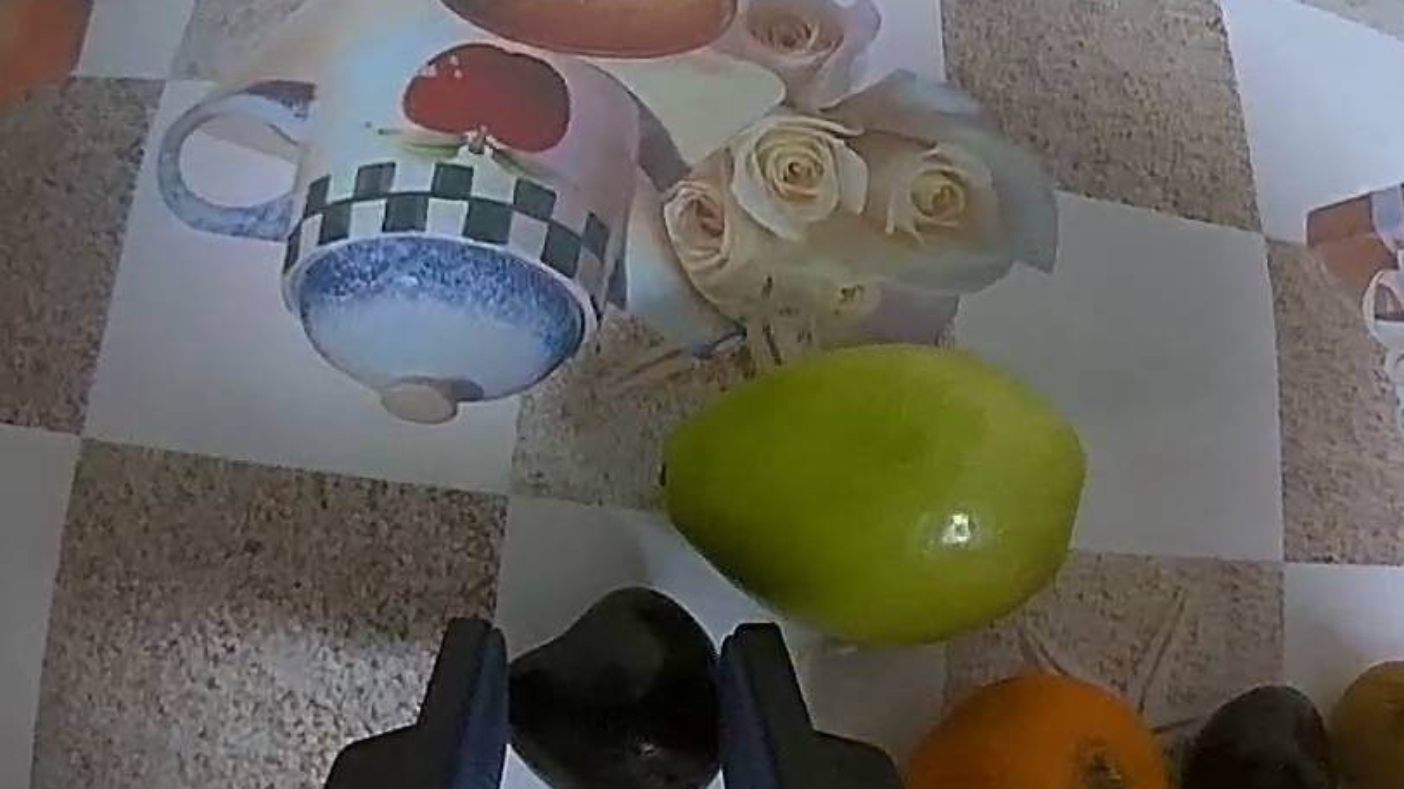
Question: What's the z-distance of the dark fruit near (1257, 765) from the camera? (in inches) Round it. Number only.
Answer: 5

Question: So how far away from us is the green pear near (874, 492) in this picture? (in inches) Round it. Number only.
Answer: 5

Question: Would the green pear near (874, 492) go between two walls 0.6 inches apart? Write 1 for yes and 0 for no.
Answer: 0

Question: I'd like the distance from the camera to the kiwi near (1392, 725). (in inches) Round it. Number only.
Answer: 5

